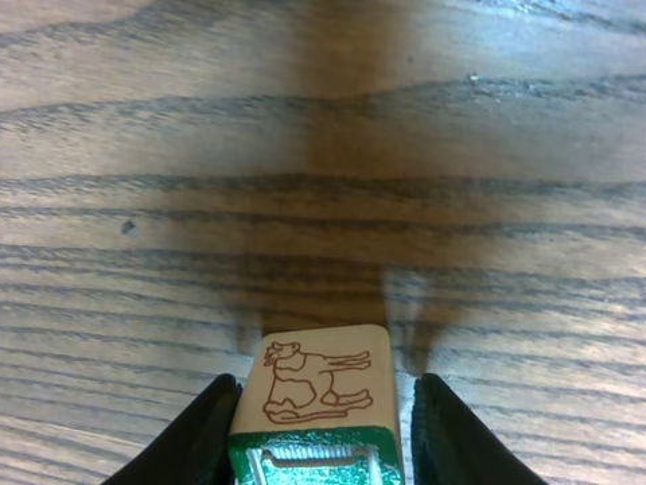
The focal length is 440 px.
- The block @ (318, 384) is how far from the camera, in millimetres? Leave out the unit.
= 81
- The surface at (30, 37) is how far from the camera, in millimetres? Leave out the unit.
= 83
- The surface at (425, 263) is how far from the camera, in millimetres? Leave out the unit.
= 92
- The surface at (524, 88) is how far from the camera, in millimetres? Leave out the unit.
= 78
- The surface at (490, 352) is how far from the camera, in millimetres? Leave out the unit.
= 99
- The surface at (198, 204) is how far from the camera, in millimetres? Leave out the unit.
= 92
